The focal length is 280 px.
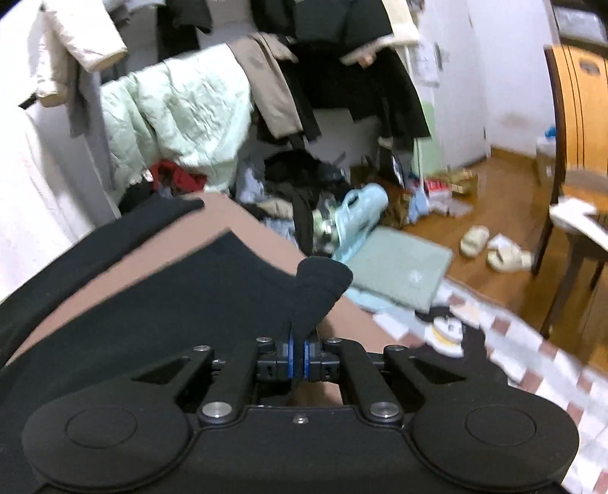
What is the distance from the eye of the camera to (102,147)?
66.0cm

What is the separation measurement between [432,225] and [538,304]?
694 mm

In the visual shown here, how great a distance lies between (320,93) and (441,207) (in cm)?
91.9

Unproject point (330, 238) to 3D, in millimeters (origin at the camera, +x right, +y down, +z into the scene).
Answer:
(127, -107, 1138)

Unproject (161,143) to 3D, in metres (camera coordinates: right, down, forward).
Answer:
(-0.457, -0.406, 0.800)

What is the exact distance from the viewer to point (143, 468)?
0.035 m

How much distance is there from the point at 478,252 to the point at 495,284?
20.2 centimetres

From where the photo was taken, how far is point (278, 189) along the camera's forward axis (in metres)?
1.107

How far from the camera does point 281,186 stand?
1100mm

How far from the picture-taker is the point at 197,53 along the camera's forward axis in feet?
2.287

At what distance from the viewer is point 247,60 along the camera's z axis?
72.8cm

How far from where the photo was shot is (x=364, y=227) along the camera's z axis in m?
1.118

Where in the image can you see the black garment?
(182, 296)

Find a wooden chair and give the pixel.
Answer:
(578, 160)

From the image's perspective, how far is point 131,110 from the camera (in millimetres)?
682

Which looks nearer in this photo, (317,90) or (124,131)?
(124,131)

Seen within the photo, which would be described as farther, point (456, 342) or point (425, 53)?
point (425, 53)

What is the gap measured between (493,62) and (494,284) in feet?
6.418
